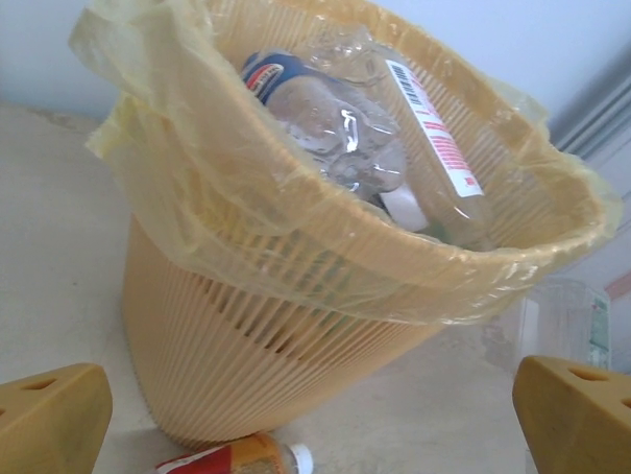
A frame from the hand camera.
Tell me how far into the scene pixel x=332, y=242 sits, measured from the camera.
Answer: 0.136 m
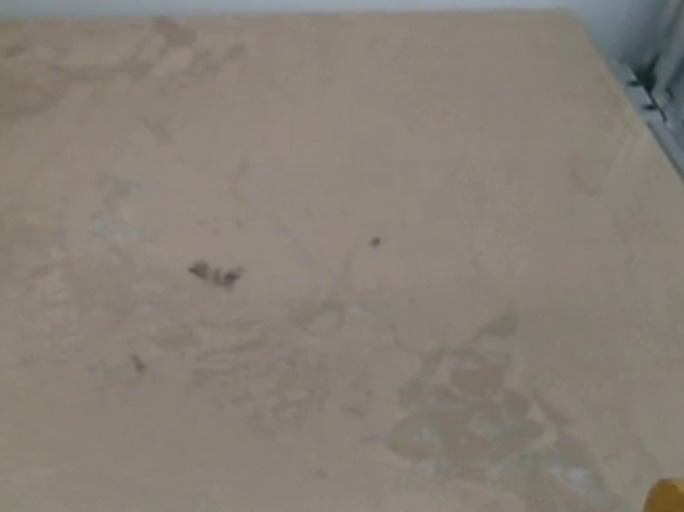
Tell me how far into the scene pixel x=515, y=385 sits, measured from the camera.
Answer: 0.453 m
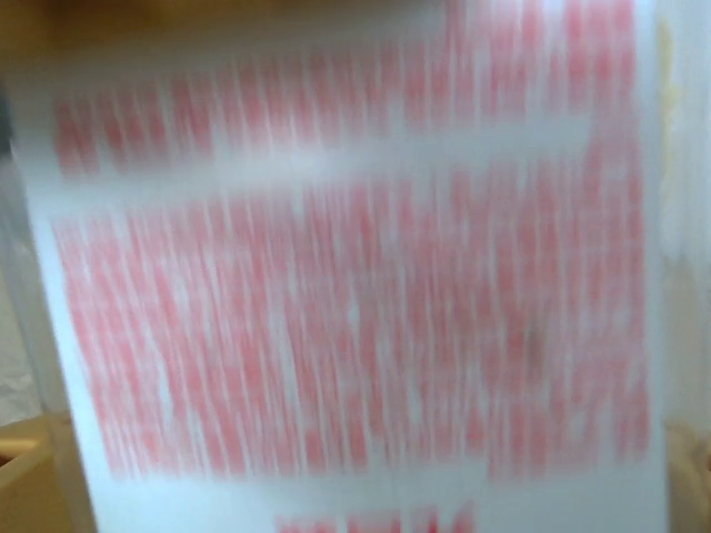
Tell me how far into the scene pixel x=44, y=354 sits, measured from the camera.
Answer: 0.437 m
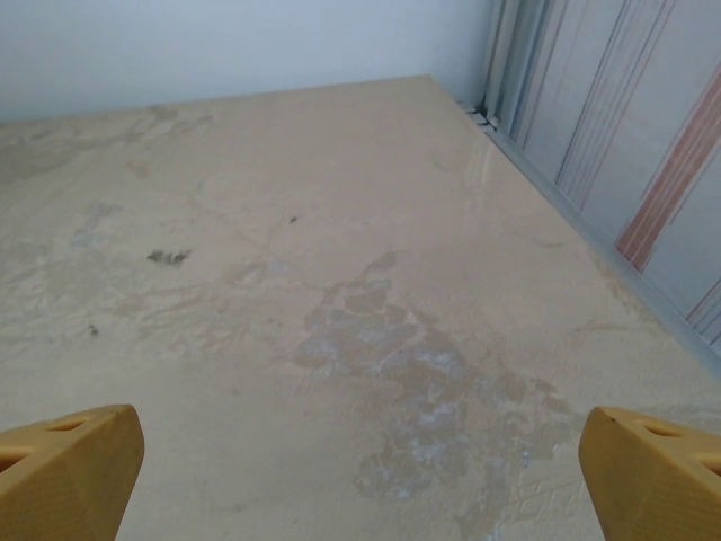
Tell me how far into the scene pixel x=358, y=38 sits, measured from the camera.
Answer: 0.527 m
